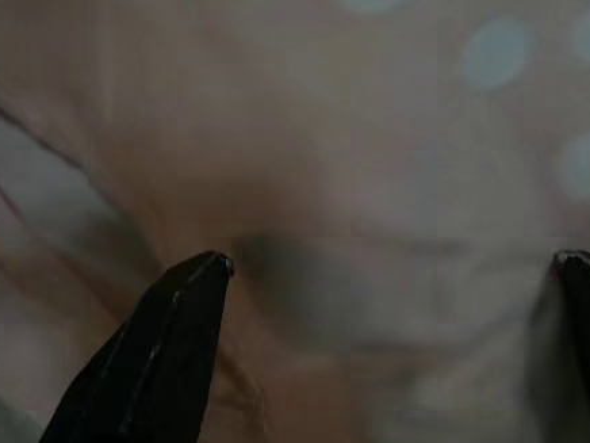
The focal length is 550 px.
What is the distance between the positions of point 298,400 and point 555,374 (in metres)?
0.050

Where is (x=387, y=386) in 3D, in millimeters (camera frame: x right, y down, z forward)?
(18, 32, 106)

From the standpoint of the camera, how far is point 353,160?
10.8cm

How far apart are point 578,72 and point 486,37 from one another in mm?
19

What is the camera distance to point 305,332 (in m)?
0.114

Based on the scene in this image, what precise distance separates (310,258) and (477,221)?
3.4 cm

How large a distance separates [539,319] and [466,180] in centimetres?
3.0

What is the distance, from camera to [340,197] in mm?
109

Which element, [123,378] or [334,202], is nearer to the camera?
[123,378]

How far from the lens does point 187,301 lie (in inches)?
3.54

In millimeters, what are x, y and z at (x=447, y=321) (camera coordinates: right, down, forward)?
(30, 20, 107)

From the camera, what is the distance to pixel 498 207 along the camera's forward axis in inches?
4.15

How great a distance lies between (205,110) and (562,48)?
7.3 centimetres

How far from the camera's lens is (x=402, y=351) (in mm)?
106

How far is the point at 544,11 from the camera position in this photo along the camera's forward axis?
0.326ft

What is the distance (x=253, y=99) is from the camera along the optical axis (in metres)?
0.113

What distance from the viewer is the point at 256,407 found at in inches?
4.46

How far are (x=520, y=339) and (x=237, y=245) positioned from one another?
60mm

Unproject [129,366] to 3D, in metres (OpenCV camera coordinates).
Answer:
(-0.022, 0.020, 0.078)

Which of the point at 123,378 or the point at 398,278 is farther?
the point at 398,278
